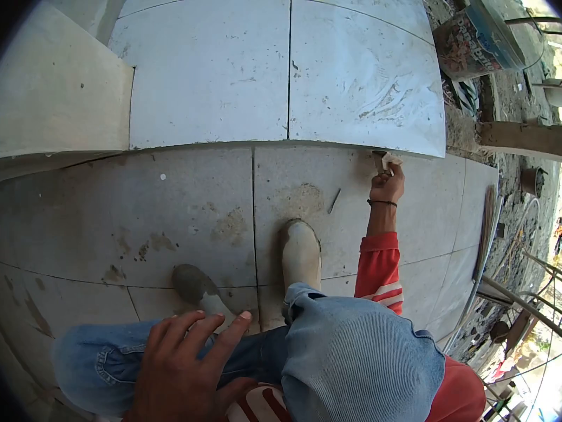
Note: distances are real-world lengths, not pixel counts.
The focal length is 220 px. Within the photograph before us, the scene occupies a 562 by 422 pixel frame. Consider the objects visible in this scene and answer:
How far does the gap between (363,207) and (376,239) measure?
16.4cm

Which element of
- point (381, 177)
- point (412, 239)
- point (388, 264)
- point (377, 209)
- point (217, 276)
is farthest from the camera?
point (412, 239)

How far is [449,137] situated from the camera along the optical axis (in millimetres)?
533

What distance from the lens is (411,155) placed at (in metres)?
0.553

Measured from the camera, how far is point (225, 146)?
46.9 centimetres

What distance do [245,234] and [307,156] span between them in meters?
0.241

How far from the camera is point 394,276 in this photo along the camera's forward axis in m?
0.381

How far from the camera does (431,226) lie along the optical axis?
0.636 m

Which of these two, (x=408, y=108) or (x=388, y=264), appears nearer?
(x=388, y=264)

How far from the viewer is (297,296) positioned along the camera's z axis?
0.345 metres

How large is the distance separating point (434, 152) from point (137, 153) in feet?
2.693

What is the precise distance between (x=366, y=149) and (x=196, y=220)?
0.471 metres

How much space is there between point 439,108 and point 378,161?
0.315 meters

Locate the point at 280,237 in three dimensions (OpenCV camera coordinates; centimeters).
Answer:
(-0.1, 6.6, 53.7)

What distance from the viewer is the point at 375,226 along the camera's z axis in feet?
1.413

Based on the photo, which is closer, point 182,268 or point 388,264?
point 388,264

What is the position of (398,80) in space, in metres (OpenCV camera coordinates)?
(0.313, -0.360, 0.445)

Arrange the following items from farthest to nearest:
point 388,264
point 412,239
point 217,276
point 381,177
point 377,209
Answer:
point 412,239 → point 217,276 → point 381,177 → point 377,209 → point 388,264

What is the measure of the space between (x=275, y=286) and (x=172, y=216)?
1.072ft

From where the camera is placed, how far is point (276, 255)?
1.795 feet

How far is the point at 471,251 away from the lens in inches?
29.36

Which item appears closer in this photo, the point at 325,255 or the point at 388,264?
the point at 388,264

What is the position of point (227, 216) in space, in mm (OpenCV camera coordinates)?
(-128, 14, 508)
